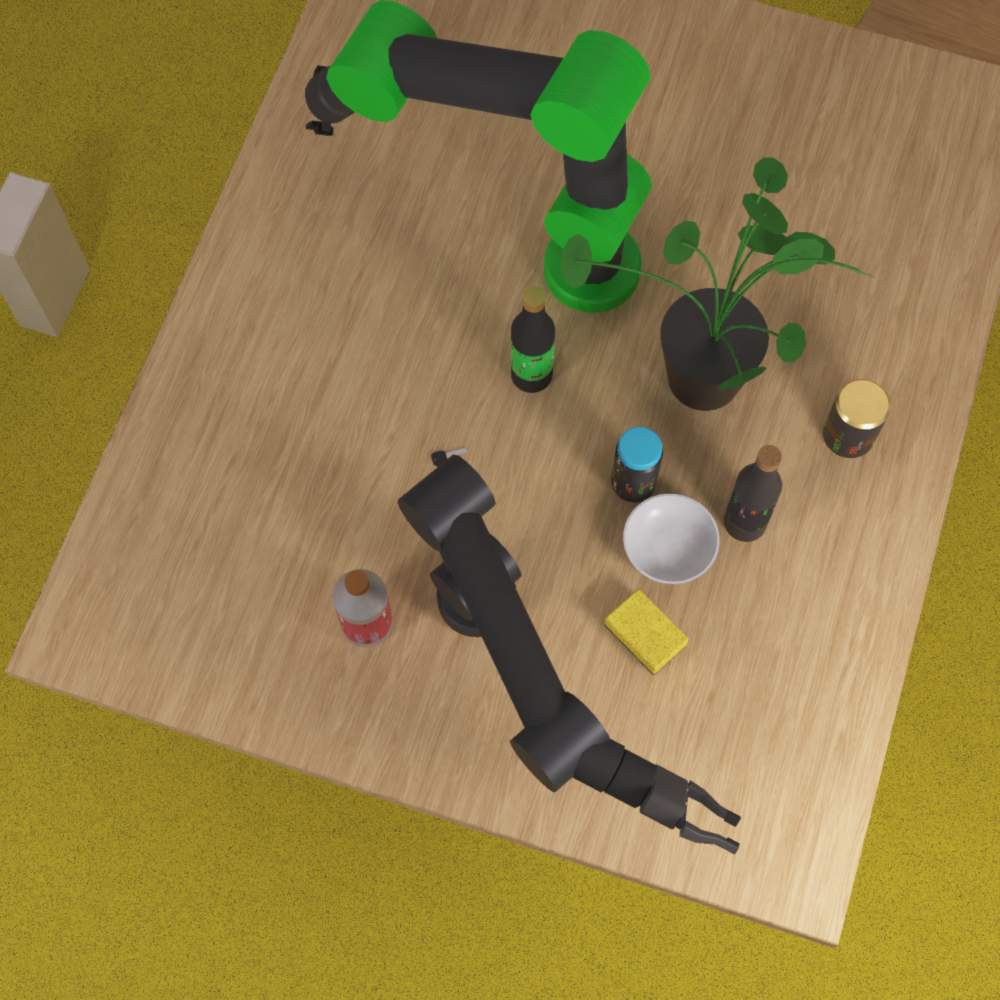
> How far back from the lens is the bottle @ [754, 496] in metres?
Judging by eye, the bottle @ [754, 496] is 2.17 m from the camera.
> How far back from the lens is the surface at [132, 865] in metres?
Judging by eye, the surface at [132, 865] is 2.95 m from the camera.
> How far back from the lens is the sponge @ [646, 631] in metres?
Judging by eye, the sponge @ [646, 631] is 2.23 m from the camera.
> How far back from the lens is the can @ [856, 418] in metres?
Judging by eye, the can @ [856, 418] is 2.25 m from the camera.
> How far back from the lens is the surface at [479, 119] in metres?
Judging by eye, the surface at [479, 119] is 2.56 m from the camera.
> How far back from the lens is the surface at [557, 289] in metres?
Judging by eye, the surface at [557, 289] is 2.42 m from the camera.
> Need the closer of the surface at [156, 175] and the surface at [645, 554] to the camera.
Between the surface at [156, 175] and the surface at [645, 554], the one closer to the camera is the surface at [645, 554].
